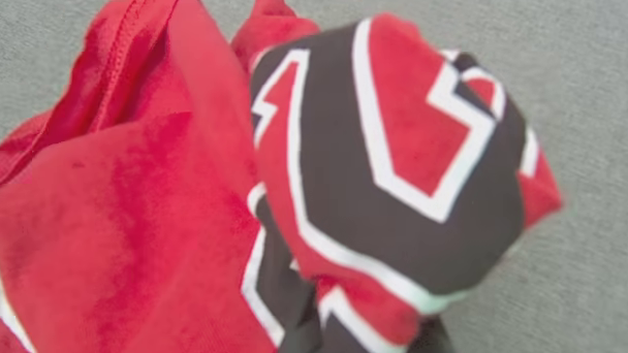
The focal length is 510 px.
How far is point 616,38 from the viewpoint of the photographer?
0.25 meters

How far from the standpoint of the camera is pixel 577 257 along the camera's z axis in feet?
0.66

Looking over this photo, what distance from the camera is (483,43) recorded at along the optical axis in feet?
0.83

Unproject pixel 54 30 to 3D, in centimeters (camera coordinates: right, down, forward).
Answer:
(-13.2, -7.4, 27.3)

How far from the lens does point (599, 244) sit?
202mm

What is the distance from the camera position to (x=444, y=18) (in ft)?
0.86

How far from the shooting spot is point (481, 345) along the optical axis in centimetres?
18.8

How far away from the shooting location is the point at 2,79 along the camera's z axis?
0.859 feet

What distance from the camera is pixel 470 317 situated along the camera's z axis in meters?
0.19

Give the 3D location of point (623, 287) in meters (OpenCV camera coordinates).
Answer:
(0.128, 0.045, 0.194)

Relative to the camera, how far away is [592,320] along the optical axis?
7.45 inches
